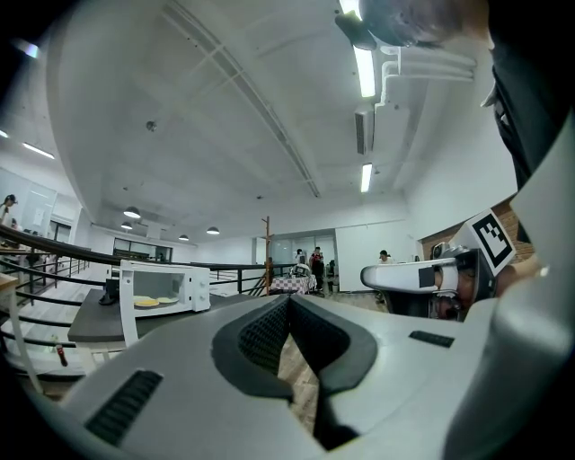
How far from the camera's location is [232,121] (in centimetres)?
213.0

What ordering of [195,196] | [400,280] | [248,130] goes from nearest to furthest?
1. [400,280]
2. [248,130]
3. [195,196]

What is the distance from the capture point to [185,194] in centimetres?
438.7

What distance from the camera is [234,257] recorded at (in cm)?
540.0

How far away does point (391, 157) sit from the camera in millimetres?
2627

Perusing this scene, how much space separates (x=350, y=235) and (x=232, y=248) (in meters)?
4.641

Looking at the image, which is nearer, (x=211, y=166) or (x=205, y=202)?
(x=211, y=166)

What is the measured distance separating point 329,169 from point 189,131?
140.49 inches

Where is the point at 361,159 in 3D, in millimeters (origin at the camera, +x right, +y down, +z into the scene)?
(1877, -1791, 2963)

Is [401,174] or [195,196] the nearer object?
[401,174]

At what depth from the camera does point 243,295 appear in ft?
3.804

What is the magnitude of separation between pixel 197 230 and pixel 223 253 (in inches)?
90.27

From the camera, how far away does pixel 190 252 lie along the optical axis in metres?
5.648

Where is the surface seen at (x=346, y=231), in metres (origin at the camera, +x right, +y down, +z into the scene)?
(1.961, 0.038, 4.304)

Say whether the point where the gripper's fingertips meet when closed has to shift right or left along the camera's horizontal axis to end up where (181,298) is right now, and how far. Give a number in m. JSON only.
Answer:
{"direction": "left", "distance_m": 0.593}

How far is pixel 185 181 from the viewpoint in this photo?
379.3 centimetres

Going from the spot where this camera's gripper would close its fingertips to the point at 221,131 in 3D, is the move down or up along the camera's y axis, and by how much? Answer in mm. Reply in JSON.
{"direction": "up", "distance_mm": 2119}

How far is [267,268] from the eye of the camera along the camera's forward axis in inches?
69.29

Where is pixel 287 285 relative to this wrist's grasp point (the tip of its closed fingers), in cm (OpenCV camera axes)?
(-1.2, 101.8, 242.0)

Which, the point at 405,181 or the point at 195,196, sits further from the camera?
the point at 195,196

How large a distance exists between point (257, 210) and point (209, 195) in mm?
1995

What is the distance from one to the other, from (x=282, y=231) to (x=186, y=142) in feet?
13.353

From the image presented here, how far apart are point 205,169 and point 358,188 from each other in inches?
196.00

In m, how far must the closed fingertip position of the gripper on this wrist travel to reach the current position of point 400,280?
0.111

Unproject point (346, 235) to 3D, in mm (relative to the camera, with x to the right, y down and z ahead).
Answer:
(1951, 187, 4281)

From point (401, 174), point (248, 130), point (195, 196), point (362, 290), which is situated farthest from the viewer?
point (195, 196)

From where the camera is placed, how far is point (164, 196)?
13.584 feet
